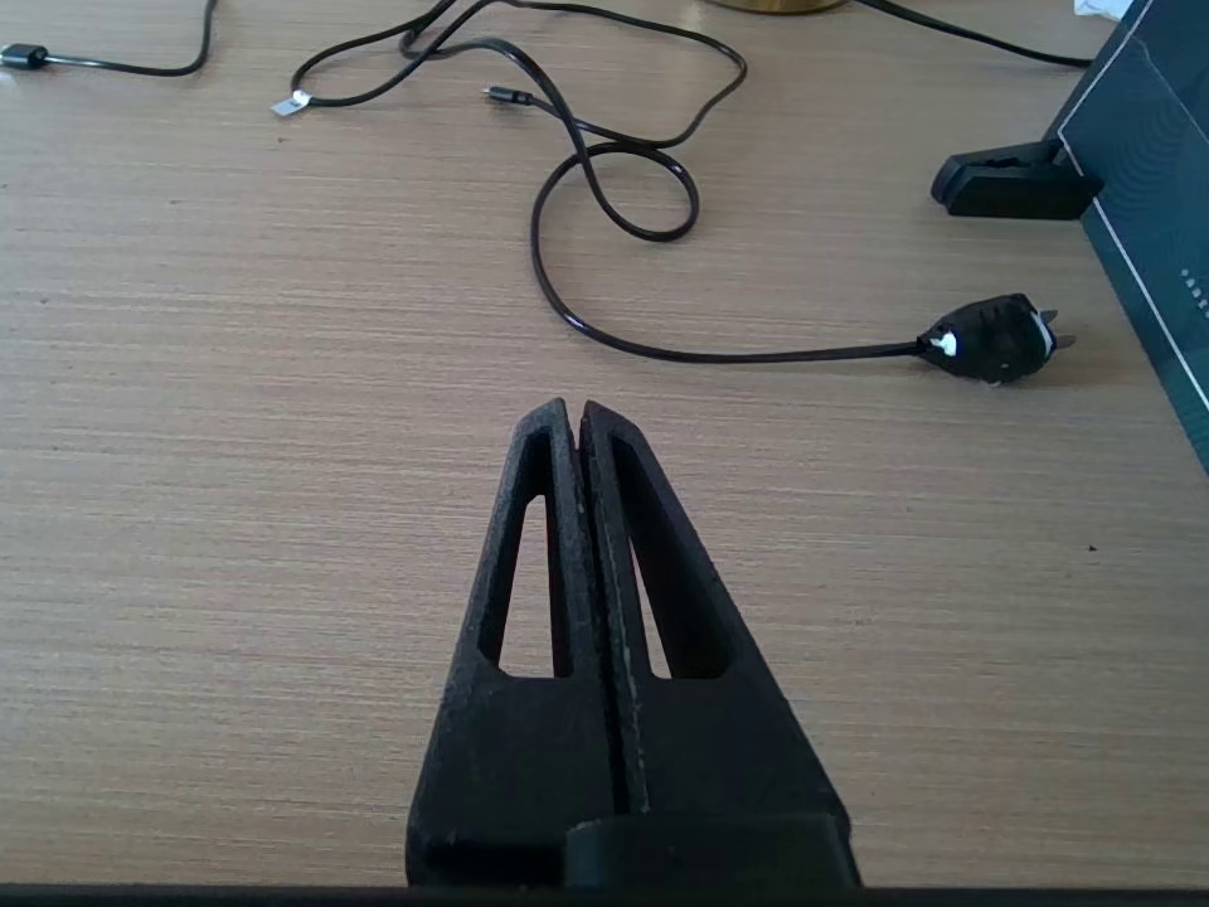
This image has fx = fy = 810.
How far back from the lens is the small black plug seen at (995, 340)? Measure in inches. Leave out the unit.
13.2
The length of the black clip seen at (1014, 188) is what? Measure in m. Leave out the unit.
0.076
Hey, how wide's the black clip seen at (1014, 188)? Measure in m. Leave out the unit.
0.035
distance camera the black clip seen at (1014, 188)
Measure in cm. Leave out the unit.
39.4
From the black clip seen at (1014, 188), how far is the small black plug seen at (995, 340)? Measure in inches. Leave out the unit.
4.4
